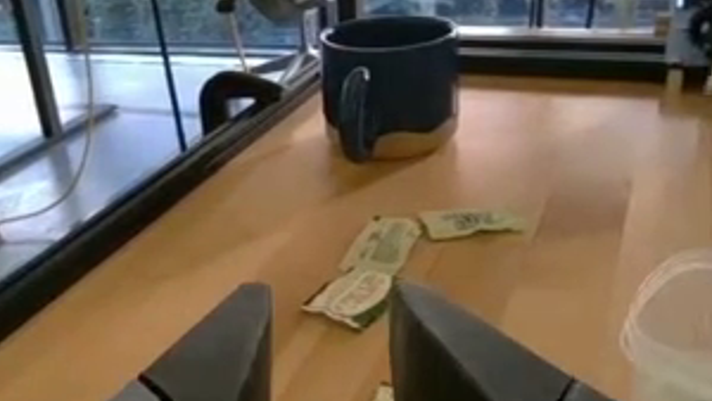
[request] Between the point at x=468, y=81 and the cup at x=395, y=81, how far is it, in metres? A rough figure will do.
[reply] 0.21 metres.
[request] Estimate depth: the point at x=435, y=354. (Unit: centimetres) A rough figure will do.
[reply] 9 centimetres.
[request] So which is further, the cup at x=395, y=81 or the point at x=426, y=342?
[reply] The cup at x=395, y=81.
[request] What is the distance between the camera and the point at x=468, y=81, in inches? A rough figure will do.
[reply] 30 inches.
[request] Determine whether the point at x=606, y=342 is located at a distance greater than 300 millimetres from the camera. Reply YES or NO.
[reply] YES.
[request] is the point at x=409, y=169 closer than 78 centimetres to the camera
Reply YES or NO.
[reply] YES.
